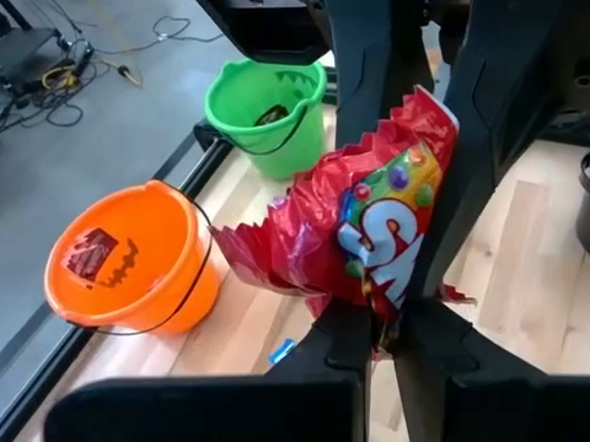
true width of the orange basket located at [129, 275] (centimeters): 17
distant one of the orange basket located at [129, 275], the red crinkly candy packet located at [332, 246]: orange basket
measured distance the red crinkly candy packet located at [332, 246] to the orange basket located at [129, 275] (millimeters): 517
